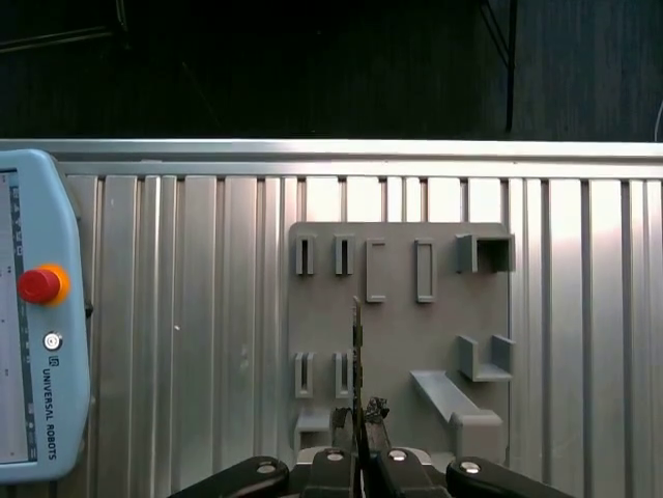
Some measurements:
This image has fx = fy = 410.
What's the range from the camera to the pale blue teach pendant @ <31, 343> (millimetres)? approx. 357 mm
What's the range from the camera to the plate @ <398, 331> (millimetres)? approx. 388 mm
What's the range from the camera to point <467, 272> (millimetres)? approx. 389 mm
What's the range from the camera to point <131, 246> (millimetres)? approx. 397 mm
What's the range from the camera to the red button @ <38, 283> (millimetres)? approx. 338 mm
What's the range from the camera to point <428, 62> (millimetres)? approx. 1255 mm
